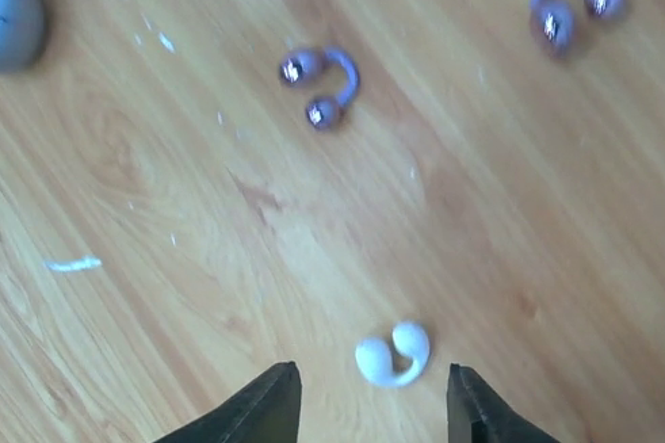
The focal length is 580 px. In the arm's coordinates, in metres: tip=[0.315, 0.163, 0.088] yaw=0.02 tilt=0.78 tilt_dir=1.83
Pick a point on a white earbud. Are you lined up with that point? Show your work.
White earbud: pixel (409, 336)
Going straight down, the gripper lands at: (418, 335)
Offset right in the picture ≈ -0.004 m
Offset up in the picture ≈ -0.001 m
Picture right, in the arm's axes = (cos(yaw), sin(yaw)) = (cos(0.02), sin(0.02)) = (1.000, 0.020)
Picture up, in the arm's axes = (-sin(yaw), cos(yaw)) = (-0.020, 1.000)
Move = offset right * picture right + offset up * picture up = -0.004 * (1.000, 0.020) + (-0.001) * (-0.020, 1.000) = (-0.004, -0.001) m
Target = tip + move = (0.315, 0.163) + (-0.004, -0.001) = (0.311, 0.162) m
Length of the move = sqrt((-0.004)^2 + (-0.001)^2) = 0.004 m
Lined up (within 0.02 m)? 0.004 < 0.02, so yes
